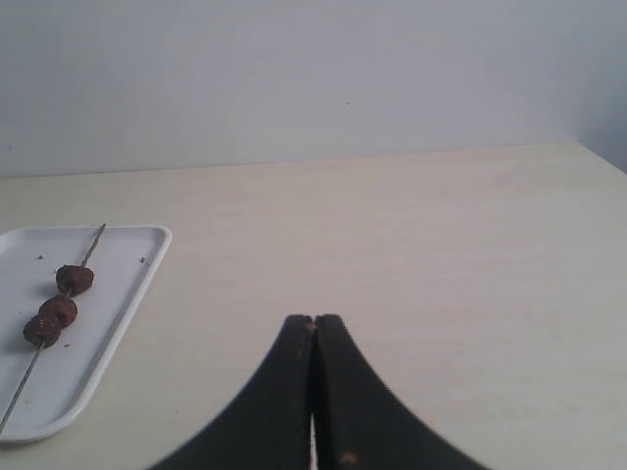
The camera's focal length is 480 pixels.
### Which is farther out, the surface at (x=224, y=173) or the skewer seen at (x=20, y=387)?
The surface at (x=224, y=173) is further away.

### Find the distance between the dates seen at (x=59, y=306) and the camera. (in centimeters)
The camera is 39.7 cm from the dates seen at (x=59, y=306).

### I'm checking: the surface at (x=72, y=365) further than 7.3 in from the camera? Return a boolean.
True

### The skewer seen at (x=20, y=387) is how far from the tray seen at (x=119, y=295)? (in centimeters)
About 10.7 cm.

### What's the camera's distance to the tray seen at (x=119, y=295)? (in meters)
The tray seen at (x=119, y=295) sits about 0.438 m away.

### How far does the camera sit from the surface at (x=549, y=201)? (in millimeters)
The camera is 567 mm from the surface at (x=549, y=201).

